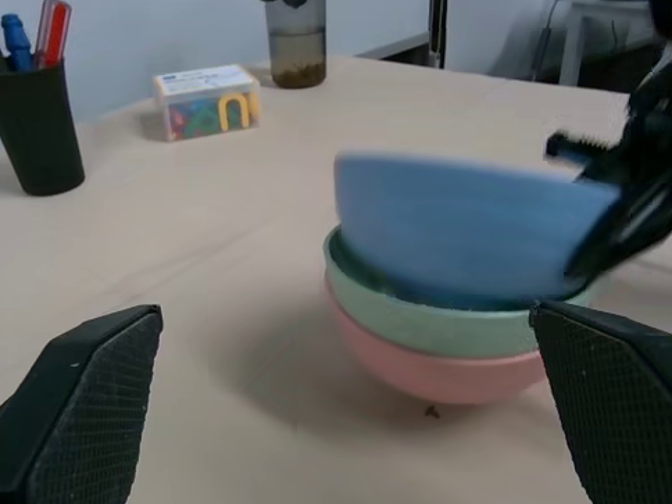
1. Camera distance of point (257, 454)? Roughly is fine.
The range from the camera to point (257, 454) is 10in.
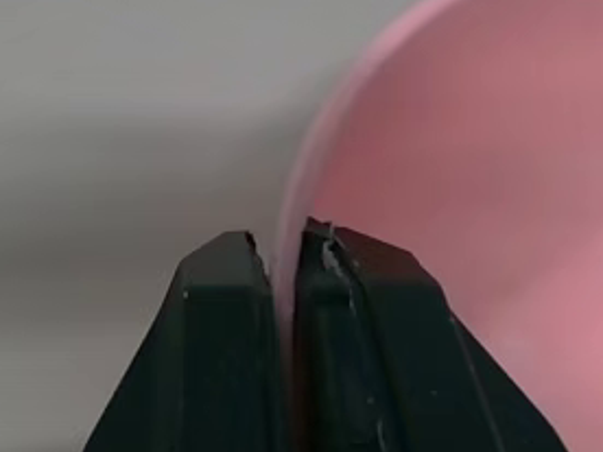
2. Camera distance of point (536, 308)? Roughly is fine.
The range from the camera to point (536, 308) is 6in.
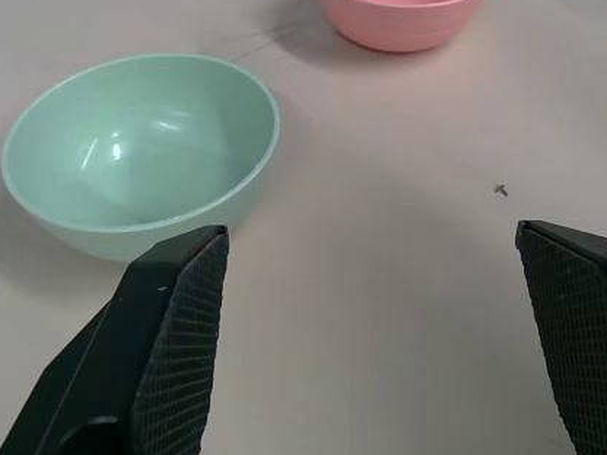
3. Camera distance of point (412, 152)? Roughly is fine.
The range from the camera to point (412, 152) is 13in.
